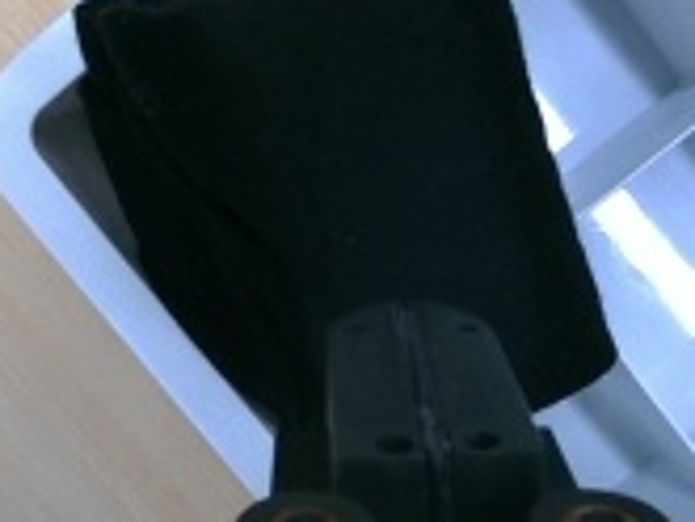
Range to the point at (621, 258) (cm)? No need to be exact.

about 23 cm

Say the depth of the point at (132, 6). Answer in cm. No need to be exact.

about 14 cm

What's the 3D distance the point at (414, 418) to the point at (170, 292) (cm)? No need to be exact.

about 8 cm

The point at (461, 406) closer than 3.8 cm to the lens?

nope

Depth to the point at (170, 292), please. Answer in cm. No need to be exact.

about 16 cm

